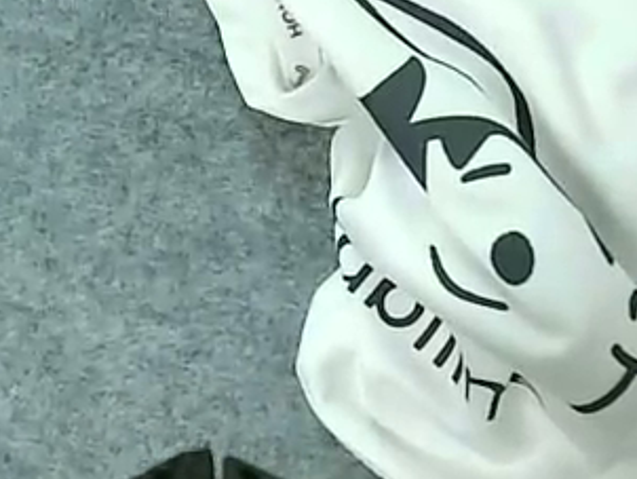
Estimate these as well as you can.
(1) How much is the distance from the surface at <138, 235> to the surface at <239, 178>?
Solution: 3.3 cm
(2) The surface at <180, 387> from the surface at <36, 51>, distance?
Solution: 10.5 cm
(3) depth of the surface at <24, 53>
Solution: 27.6 cm
(4) Guess how far the surface at <448, 429> is from the lens.
Solution: 23.0 cm
